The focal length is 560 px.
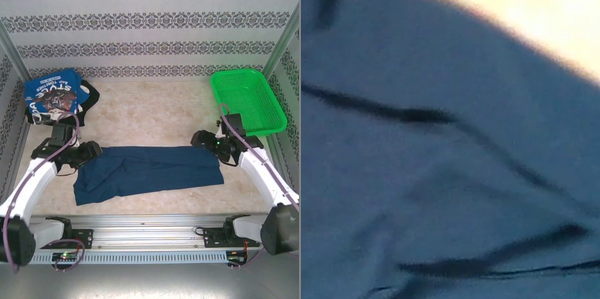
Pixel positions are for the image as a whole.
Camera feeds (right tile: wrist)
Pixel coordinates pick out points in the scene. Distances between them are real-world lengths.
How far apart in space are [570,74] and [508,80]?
4.9cm

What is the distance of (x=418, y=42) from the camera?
0.836 feet

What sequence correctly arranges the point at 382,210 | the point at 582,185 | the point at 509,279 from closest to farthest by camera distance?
the point at 382,210 → the point at 509,279 → the point at 582,185

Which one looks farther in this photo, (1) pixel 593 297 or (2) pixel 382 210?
(1) pixel 593 297

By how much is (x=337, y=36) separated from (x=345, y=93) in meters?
0.024

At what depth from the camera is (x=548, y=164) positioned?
333 mm

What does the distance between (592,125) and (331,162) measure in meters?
0.179

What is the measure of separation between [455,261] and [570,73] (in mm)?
125

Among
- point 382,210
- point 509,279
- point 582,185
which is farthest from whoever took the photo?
point 582,185

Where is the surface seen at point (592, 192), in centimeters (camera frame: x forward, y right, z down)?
(36.1, 8.2, 2.6)

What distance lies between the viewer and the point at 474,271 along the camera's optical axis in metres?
0.305

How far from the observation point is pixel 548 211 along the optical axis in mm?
339

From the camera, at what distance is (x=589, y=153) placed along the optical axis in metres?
0.354

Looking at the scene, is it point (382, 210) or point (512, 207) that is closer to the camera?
point (382, 210)

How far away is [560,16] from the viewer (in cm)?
32.9

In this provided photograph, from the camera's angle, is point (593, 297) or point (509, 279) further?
point (593, 297)

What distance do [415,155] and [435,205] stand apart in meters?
0.030

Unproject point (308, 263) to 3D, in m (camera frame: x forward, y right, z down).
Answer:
(0.229, -0.059, 0.048)

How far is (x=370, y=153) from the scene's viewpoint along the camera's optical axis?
245 millimetres

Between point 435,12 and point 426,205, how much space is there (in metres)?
0.092

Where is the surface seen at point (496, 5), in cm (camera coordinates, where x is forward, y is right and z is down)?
(29.4, 2.3, -7.4)

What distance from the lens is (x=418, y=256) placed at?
278 mm

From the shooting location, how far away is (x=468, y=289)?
11.71 inches
